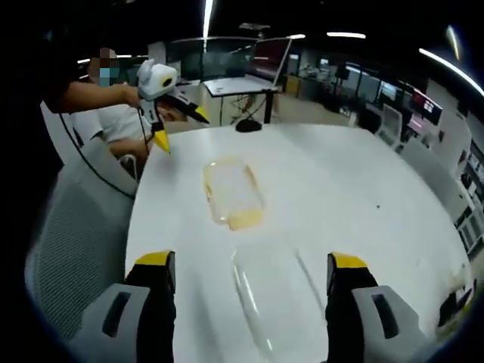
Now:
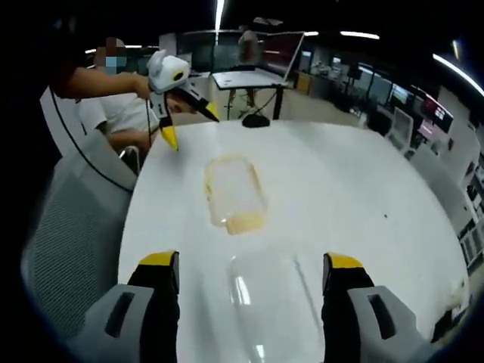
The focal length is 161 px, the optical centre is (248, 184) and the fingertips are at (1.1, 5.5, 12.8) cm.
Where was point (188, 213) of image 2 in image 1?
[190, 213]
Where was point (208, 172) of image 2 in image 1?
[207, 174]
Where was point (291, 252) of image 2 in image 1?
[291, 246]
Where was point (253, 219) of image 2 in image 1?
[252, 216]
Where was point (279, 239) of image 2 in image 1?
[278, 234]
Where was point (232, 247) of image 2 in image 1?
[233, 243]
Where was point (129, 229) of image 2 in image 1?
[133, 232]
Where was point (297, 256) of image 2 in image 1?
[298, 251]
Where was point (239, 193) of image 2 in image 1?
[237, 192]
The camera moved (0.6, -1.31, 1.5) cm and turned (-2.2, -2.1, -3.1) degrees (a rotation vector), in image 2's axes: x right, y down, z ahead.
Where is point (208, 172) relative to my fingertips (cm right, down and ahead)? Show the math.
Match in image 1: (207, 174)
Lens distortion: small
Corrected for the turn = (207, 174) rotated by (2.2, 2.1, 3.1) degrees = (214, 166)
Parallax in x = 214 − 208 = 6 px, too small to triangulate
Depth ≈ 35.1 cm
Right of the camera ≈ -9.0 cm
Down from the camera ≈ -2.5 cm
Offset = (right, down, depth) − fingertips = (-9.0, -2.5, 35.1) − (1.1, 5.5, 12.8) = (-10.1, -8.0, 22.3) cm
Between the fingers? no
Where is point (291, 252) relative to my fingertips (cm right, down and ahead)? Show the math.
Match in image 1: (291, 246)
Lens distortion: too large to triangulate
Depth ≈ 23.5 cm
Right of the camera ≈ 6.9 cm
Down from the camera ≈ 11.0 cm
Offset = (right, down, depth) − fingertips = (6.9, 11.0, 23.5) − (1.1, 5.5, 12.8) = (5.8, 5.5, 10.7) cm
Between the fingers? no
